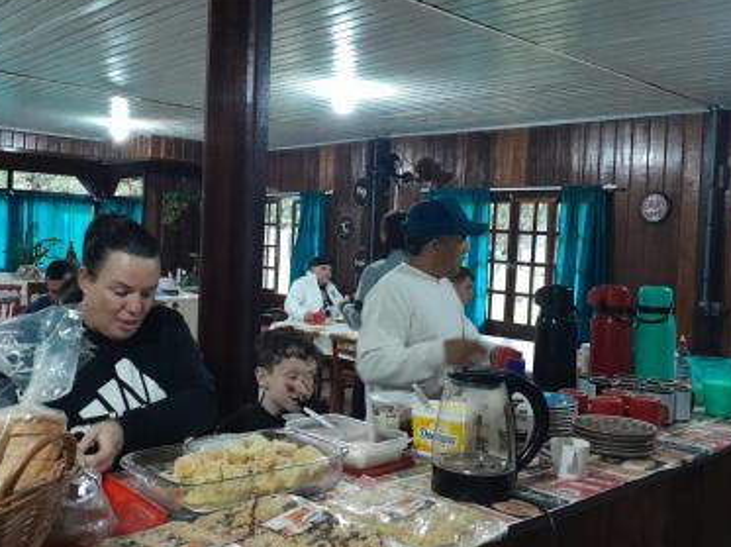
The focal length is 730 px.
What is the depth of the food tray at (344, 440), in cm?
177.1
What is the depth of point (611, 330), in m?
2.53
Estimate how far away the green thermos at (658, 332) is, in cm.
250.6
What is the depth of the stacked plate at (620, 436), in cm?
189.5
